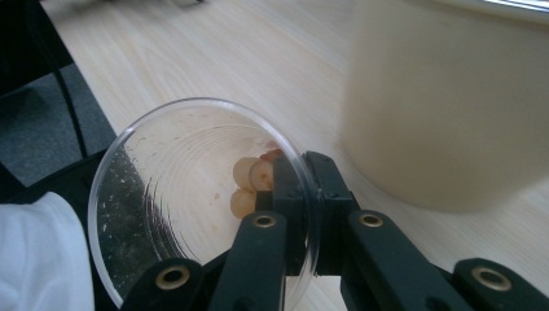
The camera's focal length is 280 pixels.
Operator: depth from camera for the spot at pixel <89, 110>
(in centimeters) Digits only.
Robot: 106.7
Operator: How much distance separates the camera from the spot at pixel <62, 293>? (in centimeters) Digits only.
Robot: 23.7
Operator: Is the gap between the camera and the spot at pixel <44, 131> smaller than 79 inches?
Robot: Yep
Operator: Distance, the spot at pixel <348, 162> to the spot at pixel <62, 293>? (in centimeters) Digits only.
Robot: 26.2
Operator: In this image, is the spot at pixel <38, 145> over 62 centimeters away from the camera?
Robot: Yep
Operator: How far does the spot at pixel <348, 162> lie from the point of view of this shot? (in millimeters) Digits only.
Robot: 205
